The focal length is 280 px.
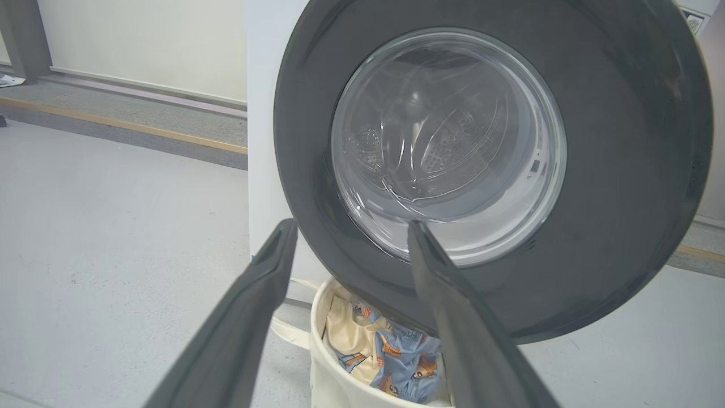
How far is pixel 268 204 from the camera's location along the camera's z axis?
0.555 meters

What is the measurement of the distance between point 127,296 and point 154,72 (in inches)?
45.63

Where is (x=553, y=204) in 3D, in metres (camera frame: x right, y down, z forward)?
(0.318, 0.010, 0.457)

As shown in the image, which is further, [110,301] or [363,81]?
[110,301]

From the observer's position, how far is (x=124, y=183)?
105.8 centimetres

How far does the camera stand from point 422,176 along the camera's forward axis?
20.35 inches

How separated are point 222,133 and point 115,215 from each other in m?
0.547

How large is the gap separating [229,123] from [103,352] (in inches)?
42.47

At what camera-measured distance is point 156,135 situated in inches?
49.27

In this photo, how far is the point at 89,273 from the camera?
70.0 cm

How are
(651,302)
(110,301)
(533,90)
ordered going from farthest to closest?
1. (651,302)
2. (110,301)
3. (533,90)

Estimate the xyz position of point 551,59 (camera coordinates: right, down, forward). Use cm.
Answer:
(25.1, -18.5, 35.8)

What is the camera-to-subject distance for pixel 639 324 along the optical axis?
2.783 ft

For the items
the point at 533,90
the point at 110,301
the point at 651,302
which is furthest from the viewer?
the point at 651,302

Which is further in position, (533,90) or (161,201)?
(161,201)

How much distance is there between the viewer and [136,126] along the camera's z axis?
47.75 inches

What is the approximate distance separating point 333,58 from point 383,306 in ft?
1.259

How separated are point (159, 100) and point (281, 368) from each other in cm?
143.1

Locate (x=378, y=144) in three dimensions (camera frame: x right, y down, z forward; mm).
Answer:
(29, -95, 493)

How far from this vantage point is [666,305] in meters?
0.945

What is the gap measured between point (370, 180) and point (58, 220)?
40.86 inches

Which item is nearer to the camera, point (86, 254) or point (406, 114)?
point (406, 114)

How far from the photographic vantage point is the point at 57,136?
1.292m
